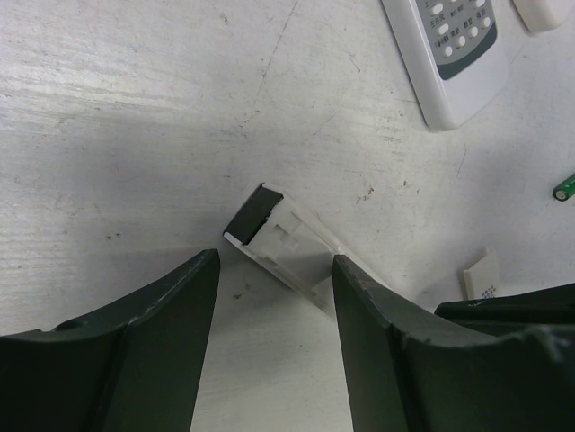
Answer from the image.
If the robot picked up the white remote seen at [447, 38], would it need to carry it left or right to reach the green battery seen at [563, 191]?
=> right
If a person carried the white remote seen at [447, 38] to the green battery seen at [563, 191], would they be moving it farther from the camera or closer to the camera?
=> farther
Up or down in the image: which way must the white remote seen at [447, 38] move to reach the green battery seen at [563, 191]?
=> down
